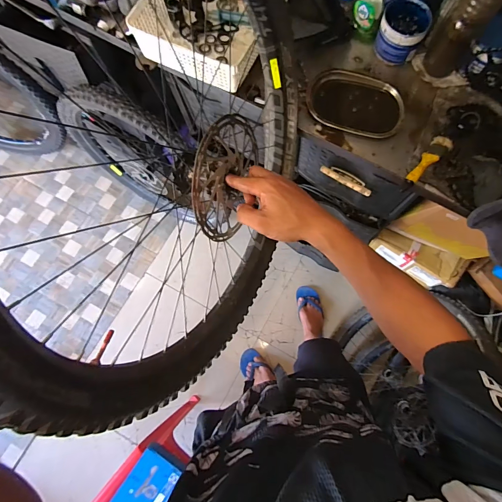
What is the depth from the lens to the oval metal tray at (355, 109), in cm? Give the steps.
Edge pixels: (307, 91), (403, 119)
True size parallel to the image plane ≈ 22.5 cm
Apparent size = √((403 - 307)² + (119 - 91)²) = 100 px
Focal length ≈ 320 px
Depth = focal length × true size / apparent size = 320 × 22.5 / 100 = 72.0 cm
